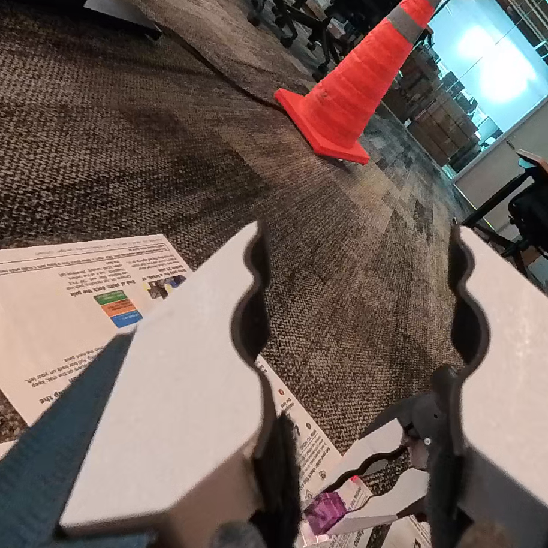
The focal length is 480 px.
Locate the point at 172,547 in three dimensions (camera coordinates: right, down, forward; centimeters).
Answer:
(-1.2, 3.5, 6.5)

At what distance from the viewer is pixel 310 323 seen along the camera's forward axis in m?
0.76

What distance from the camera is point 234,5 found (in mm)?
2397

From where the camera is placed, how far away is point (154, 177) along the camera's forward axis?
0.74 meters

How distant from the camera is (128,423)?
8.0cm

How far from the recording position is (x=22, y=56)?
0.72m

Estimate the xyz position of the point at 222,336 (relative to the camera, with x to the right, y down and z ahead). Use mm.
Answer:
(-8, 12, 94)

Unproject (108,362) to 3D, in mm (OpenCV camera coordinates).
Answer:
(-27, 16, 93)

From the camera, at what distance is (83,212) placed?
58.3cm

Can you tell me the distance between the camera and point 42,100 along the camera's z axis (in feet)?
2.23

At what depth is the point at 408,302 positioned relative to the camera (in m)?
1.19

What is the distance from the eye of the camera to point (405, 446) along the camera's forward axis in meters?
0.41
